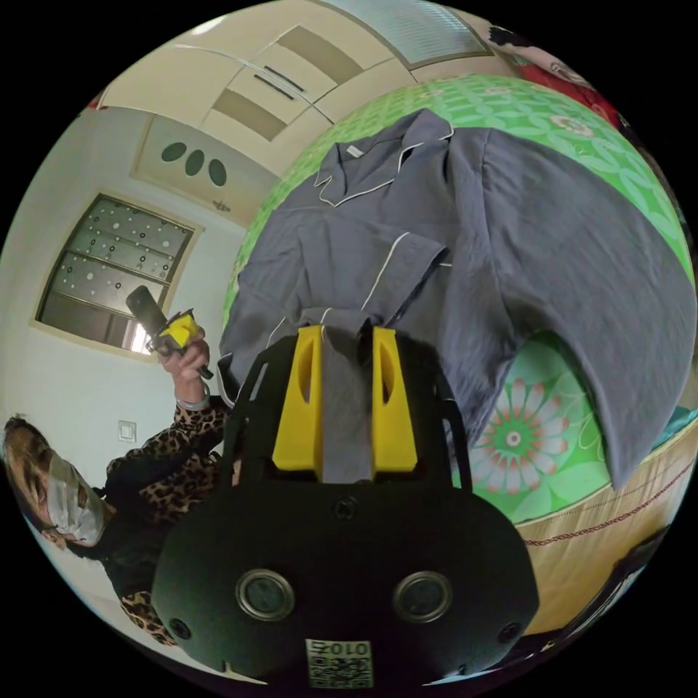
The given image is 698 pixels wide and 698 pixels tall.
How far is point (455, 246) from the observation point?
152 mm

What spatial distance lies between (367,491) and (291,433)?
0.033 metres

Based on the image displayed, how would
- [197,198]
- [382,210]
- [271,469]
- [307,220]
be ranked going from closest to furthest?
[271,469]
[382,210]
[307,220]
[197,198]

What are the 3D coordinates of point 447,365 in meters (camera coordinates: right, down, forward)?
(0.070, 0.006, 0.138)

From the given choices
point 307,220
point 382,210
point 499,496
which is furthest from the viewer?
point 307,220

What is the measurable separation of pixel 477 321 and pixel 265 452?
153mm

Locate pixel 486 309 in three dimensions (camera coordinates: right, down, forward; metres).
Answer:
(0.100, -0.035, 0.128)

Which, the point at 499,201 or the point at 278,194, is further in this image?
the point at 278,194

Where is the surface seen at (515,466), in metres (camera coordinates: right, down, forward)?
(0.119, 0.079, 0.106)

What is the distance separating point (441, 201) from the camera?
172 millimetres

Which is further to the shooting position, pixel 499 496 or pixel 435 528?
pixel 499 496

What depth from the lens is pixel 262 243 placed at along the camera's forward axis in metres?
0.451

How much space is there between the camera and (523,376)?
11.8 centimetres

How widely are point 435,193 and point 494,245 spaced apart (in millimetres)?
104

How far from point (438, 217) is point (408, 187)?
0.078 meters

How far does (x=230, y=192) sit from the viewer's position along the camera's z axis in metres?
1.471

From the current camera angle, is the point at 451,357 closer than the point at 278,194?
Yes

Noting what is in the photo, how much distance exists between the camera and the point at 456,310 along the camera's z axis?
140mm

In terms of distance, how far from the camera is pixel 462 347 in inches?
5.32

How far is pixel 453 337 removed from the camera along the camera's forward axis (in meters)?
0.139

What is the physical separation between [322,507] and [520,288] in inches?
7.14

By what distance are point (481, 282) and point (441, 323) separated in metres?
0.047

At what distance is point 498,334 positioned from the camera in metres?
0.123
